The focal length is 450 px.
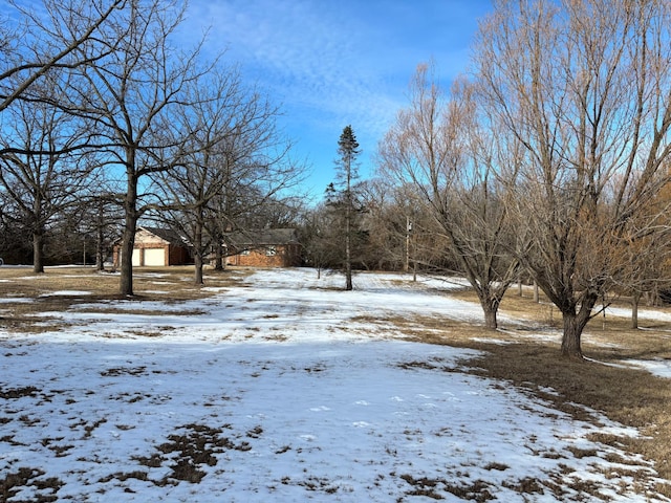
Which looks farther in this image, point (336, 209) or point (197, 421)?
point (336, 209)

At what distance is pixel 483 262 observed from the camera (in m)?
14.7

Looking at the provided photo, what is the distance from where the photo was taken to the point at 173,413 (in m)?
5.05

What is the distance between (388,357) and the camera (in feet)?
30.6

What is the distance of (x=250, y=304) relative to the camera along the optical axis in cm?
1822

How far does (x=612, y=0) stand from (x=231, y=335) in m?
10.6

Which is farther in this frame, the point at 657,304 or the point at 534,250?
the point at 657,304

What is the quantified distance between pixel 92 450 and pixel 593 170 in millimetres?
9376

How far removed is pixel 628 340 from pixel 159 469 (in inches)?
654

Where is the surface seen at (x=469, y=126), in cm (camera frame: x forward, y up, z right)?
(1331, 368, 392)

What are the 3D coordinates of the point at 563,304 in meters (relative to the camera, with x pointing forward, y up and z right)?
(9.95, -1.16, 5.00)

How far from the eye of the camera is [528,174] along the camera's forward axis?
947 centimetres

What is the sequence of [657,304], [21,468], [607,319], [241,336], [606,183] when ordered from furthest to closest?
[657,304]
[607,319]
[241,336]
[606,183]
[21,468]

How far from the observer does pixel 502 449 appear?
15.0ft

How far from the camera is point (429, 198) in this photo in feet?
46.5

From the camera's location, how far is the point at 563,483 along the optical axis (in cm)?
386

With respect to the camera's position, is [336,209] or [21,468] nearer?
[21,468]

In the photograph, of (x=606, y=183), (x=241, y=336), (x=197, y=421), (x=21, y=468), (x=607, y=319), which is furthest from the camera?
(x=607, y=319)

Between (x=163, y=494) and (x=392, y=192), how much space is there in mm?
14193

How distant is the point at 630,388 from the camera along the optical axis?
25.8 ft

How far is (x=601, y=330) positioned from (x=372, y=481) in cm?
1806

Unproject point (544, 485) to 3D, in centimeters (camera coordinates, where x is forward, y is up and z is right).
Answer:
(380, -196, 175)

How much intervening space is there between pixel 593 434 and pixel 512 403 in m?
1.24
